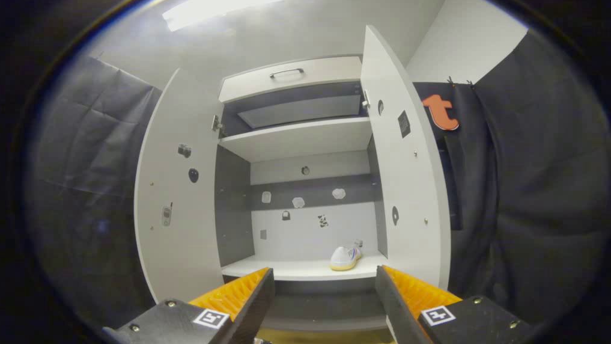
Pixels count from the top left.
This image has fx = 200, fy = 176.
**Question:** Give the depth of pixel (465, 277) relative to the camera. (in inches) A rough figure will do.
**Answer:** Around 25 in.

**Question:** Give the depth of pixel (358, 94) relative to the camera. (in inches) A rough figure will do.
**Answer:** Around 25 in.

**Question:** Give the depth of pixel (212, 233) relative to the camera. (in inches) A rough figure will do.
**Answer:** Around 19 in.

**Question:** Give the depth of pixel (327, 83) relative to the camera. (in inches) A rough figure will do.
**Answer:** Around 23 in.

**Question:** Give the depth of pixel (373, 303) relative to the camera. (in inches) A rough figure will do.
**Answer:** Around 18 in.

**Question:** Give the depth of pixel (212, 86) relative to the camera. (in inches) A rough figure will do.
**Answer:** Around 21 in.

